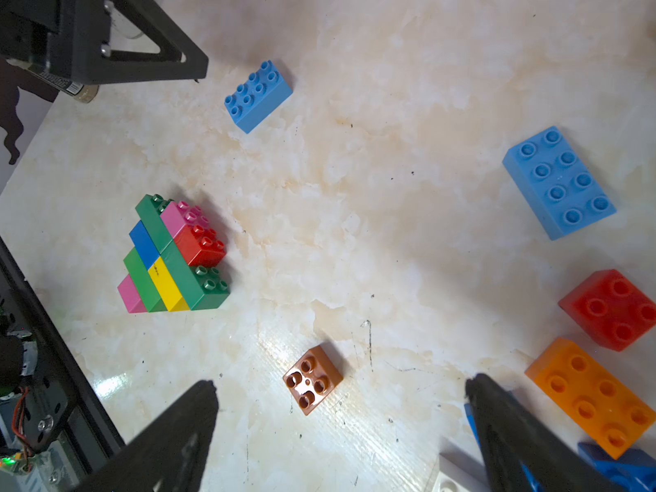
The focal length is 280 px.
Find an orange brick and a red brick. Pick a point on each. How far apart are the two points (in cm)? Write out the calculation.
Orange brick: pixel (591, 398), depth: about 15.5 cm
Red brick: pixel (613, 308), depth: about 16.0 cm
Offset in the image plane: about 4.9 cm
Depth offset = 16.0 - 15.5 = 0.5 cm
Straight-line distance = sqrt(offset in the image plane^2 + depth offset^2) = sqrt(4.9^2 + 0.5^2) = 4.9 cm
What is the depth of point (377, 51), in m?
0.266
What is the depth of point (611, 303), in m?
0.160
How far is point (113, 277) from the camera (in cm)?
32.3
